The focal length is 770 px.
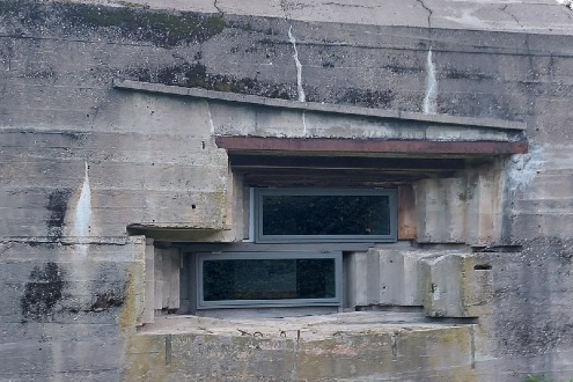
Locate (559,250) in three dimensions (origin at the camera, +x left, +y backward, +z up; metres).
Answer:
(-2.30, -6.29, -0.50)

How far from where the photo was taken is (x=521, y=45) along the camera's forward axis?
6.33 meters

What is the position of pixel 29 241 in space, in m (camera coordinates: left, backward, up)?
(1.80, -5.53, -0.36)

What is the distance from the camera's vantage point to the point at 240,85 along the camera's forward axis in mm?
5912

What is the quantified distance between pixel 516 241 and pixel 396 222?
1.19m

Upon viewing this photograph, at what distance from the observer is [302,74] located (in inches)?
237

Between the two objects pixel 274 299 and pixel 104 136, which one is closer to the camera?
pixel 104 136

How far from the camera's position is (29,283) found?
5.51 meters

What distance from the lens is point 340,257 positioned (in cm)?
692

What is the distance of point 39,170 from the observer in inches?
220

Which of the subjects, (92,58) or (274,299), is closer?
(92,58)

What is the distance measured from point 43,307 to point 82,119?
136 cm

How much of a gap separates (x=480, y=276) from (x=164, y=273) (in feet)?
8.63

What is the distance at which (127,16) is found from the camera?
5796mm

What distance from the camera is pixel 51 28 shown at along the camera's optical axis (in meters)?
5.68

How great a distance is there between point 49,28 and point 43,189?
1.15m

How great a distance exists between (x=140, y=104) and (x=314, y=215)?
193 cm

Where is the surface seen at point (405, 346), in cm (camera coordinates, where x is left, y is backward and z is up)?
(-96, -602, -125)

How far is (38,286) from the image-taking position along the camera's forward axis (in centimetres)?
552

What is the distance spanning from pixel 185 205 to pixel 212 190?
23 centimetres

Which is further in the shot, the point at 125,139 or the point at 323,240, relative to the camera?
the point at 323,240
